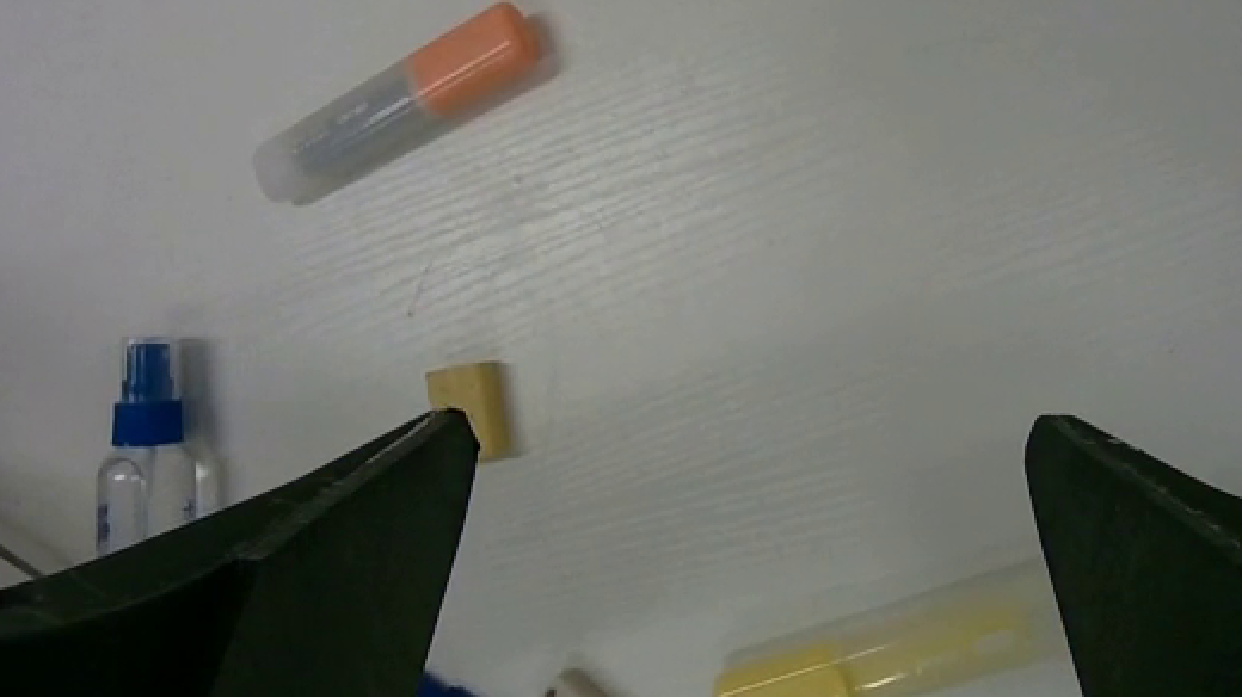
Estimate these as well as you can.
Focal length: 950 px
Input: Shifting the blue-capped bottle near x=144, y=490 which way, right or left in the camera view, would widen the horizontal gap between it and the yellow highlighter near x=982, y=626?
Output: left
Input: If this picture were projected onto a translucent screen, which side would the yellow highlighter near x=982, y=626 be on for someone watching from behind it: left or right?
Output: left
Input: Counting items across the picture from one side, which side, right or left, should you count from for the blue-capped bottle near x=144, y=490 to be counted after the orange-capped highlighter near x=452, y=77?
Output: right
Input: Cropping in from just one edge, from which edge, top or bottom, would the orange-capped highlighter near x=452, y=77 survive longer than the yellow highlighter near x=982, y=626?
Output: bottom
